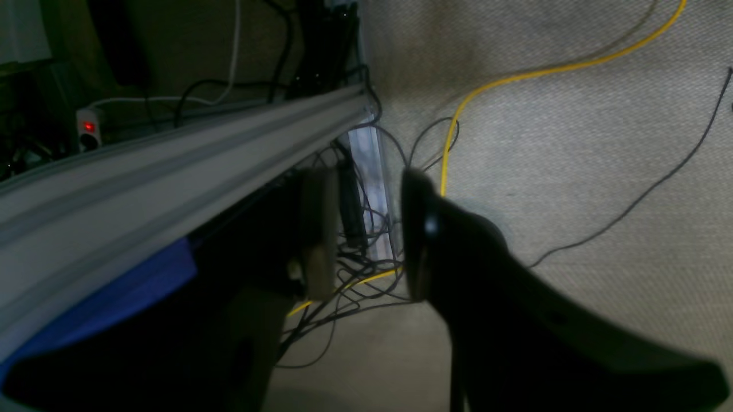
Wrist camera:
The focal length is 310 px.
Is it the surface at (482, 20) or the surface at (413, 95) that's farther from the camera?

the surface at (413, 95)

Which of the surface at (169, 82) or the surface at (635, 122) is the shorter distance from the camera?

the surface at (635, 122)

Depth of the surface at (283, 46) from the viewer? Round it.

26 in

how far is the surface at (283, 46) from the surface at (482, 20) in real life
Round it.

16 in

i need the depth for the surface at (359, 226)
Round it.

28 in

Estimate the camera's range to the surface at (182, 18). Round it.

28 in

